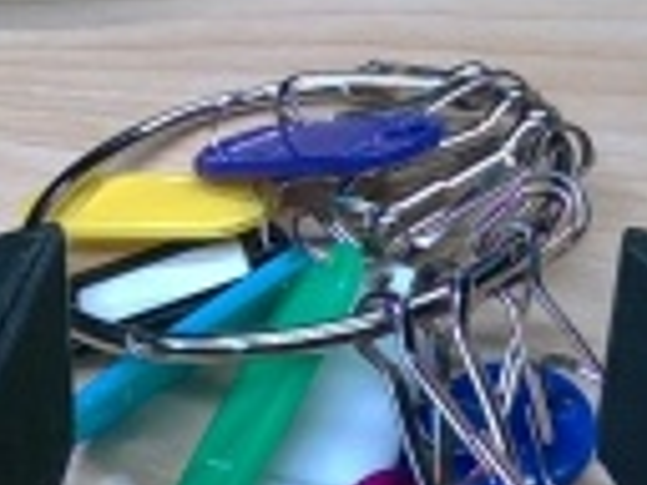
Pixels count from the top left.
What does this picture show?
A large metal ring holding colourful plastic tags and shiny metal clips lies on a light wood-grain surface, with dark gripper jaws at the left and right edges.
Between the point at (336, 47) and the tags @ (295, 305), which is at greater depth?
point at (336, 47)
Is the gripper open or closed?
The gripper is open.
